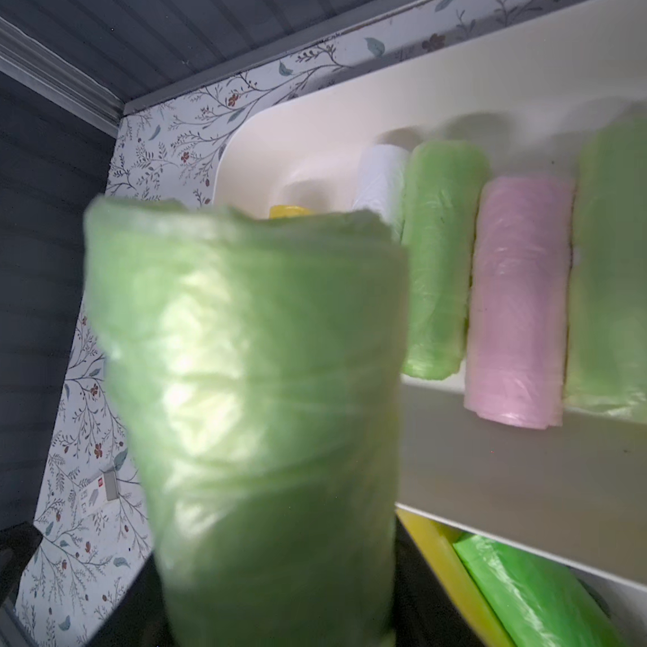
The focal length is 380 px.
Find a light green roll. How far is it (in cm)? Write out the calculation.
Pixel: (450, 165)
Opposite edges: (418, 377), (453, 141)
Size in the image = √((453 - 418)² + (377 - 141)²) = 239 px
Real size ≈ 14.1 cm
Depth = focal length × real size / size in the image = 380 × 14.1 / 239 = 22.4 cm
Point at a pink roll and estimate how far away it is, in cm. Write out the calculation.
Pixel: (521, 241)
Opposite edges: (511, 424), (528, 177)
Size in the image = √((528 - 511)² + (424 - 177)²) = 248 px
Real size ≈ 13.1 cm
Depth = focal length × real size / size in the image = 380 × 13.1 / 248 = 20.1 cm
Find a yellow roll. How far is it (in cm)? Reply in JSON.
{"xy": [435, 537], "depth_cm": 22.5}
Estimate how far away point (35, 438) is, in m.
0.610
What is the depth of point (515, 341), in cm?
21.0
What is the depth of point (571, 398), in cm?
19.8
